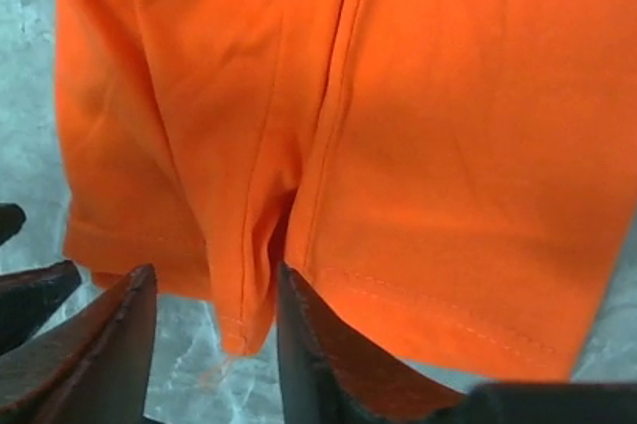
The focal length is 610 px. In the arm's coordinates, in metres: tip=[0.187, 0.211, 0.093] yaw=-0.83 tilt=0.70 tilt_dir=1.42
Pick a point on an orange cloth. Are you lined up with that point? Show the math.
Orange cloth: at (389, 67)
Where the gripper would land if it went straight down: (321, 197)
Offset right in the image: about 0.019 m
Offset up in the image: about 0.044 m
Image right, in the arm's axes = (cos(yaw), sin(yaw)) = (cos(-0.83), sin(-0.83)) = (0.675, -0.738)
Image up, in the arm's axes = (-sin(yaw), cos(yaw)) = (0.738, 0.675)
Move = offset right * image right + offset up * image up = 0.019 * (0.675, -0.738) + 0.044 * (0.738, 0.675) = (0.045, 0.016) m
Target = tip + move = (0.187, 0.211) + (0.045, 0.016) = (0.232, 0.227) m
Distance to move = sqrt(0.045^2 + 0.016^2) = 0.048 m
Lined up (within 0.02 m)? 0.048 >= 0.02, so no
